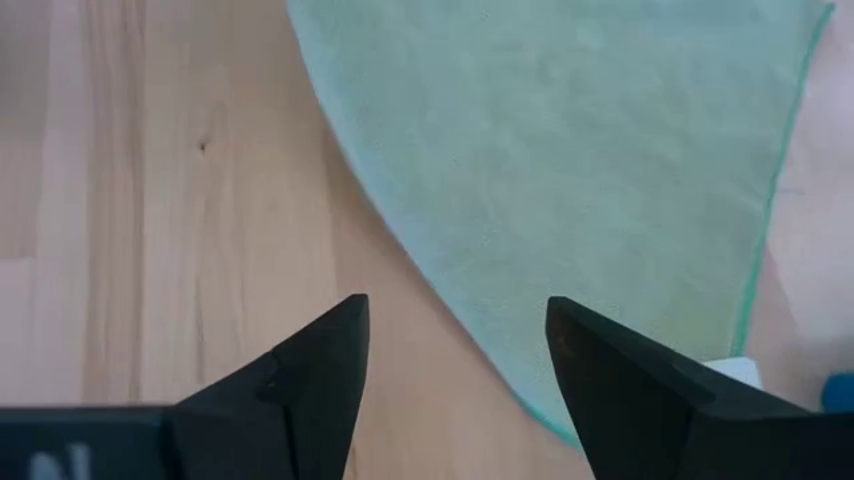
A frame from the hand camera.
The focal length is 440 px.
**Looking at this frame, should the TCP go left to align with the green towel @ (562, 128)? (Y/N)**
N

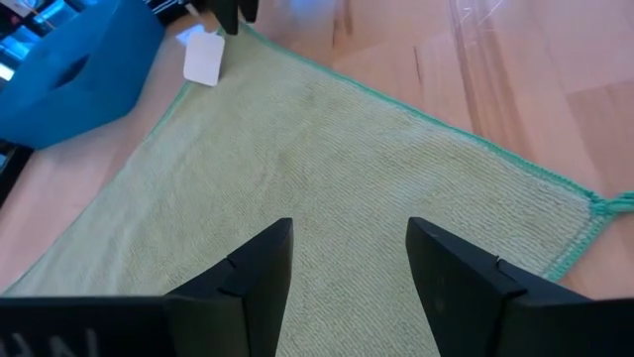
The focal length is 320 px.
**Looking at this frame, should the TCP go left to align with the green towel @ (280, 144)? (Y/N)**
Y

